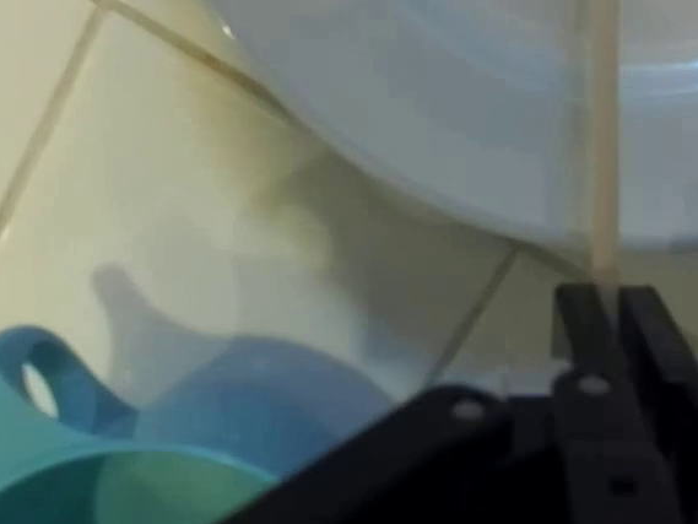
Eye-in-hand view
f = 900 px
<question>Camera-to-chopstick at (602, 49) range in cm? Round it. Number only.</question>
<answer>19</answer>
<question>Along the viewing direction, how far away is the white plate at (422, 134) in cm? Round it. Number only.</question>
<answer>20</answer>
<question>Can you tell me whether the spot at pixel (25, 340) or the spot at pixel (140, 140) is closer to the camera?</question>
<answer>spot at pixel (25, 340)</answer>
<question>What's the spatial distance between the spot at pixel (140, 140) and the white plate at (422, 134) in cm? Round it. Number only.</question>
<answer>7</answer>
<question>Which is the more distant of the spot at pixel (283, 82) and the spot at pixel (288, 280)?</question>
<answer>spot at pixel (288, 280)</answer>
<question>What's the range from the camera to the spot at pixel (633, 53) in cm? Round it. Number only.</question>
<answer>19</answer>
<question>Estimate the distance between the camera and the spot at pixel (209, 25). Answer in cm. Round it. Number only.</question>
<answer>21</answer>
